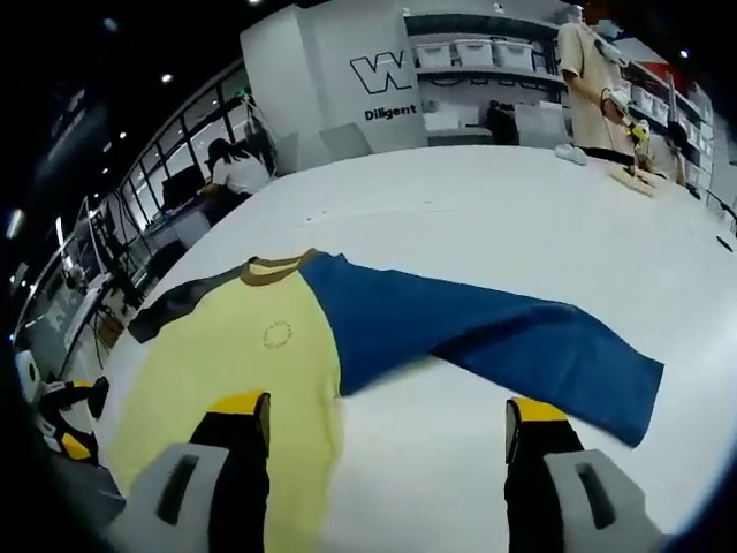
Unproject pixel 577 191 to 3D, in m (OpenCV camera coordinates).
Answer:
(0.421, -0.210, 0.368)

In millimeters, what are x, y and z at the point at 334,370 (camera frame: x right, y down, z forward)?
(-39, 65, 185)

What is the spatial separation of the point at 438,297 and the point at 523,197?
1.008 feet

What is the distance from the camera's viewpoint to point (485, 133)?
4.930 feet

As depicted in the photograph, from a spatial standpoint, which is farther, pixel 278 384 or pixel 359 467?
pixel 278 384

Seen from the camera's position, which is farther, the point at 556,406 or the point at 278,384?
the point at 278,384

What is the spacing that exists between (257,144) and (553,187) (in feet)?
8.38

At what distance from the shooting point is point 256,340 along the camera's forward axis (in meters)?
0.23

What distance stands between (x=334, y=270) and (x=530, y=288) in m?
0.22

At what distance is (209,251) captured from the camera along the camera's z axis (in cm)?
49.7

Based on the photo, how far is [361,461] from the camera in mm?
133

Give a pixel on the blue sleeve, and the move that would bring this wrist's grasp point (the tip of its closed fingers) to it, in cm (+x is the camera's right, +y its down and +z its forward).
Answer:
[496,334], offset (8.2, -1.8, 5.3)

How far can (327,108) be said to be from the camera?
6.331 feet

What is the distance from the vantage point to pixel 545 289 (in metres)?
0.21

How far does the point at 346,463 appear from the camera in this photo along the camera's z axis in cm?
13.2

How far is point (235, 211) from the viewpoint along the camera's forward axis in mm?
747

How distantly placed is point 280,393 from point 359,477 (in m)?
0.10

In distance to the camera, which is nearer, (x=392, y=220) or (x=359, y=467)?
(x=359, y=467)
